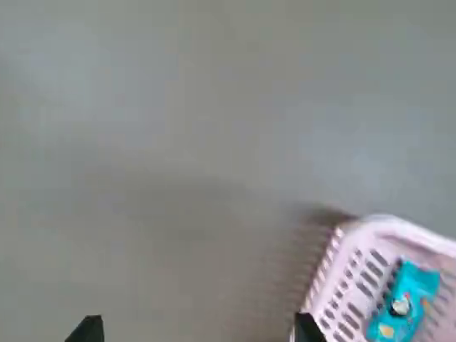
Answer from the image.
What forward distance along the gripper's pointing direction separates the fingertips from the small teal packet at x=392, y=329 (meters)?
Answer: Roughly 0.300 m.
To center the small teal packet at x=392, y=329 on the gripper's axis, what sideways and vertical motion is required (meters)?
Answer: It's 0.260 m to the right and 0.166 m down.
